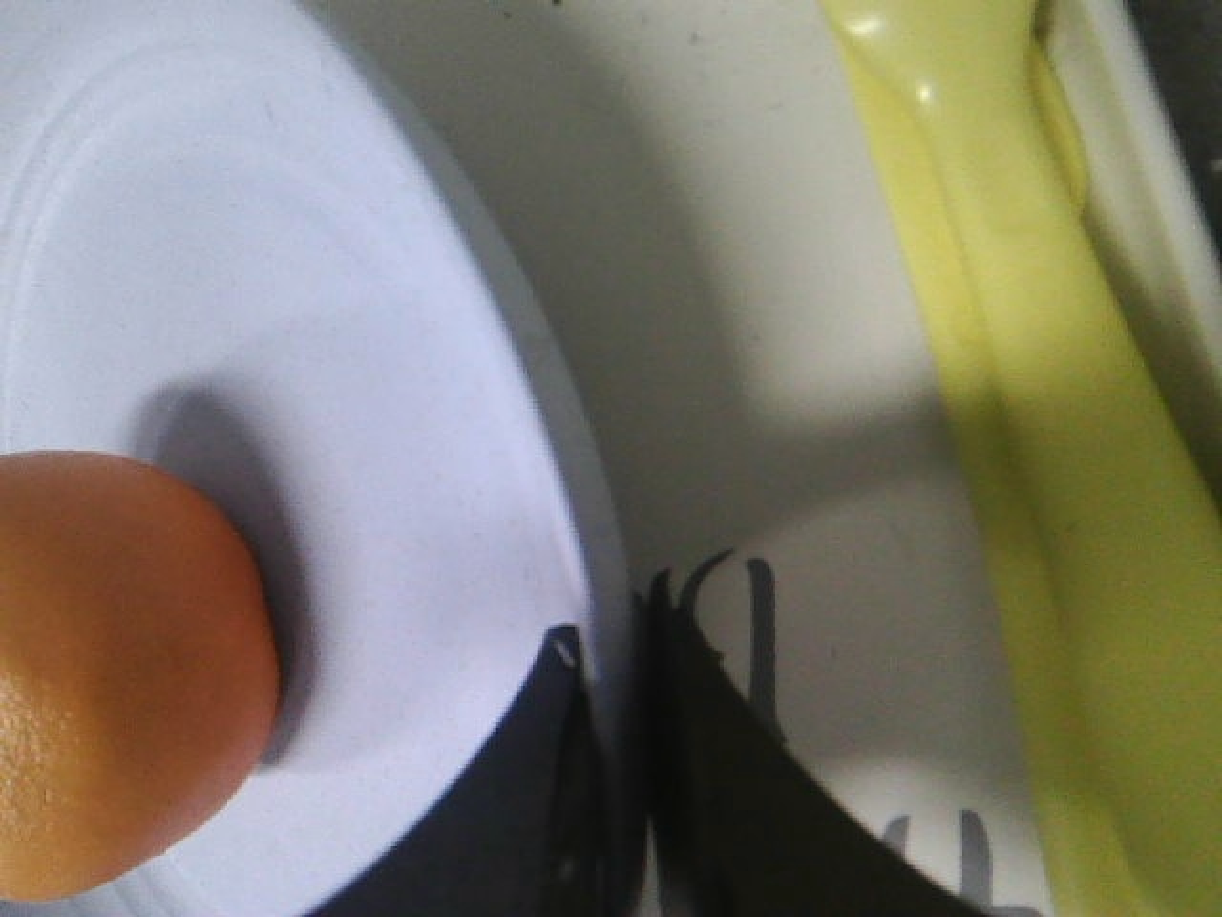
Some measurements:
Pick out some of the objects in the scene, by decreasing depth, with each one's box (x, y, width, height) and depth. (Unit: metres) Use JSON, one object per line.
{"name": "orange fruit", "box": [0, 453, 279, 447], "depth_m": 0.139}
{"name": "yellow plastic utensil", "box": [823, 0, 399, 917], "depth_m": 0.099}

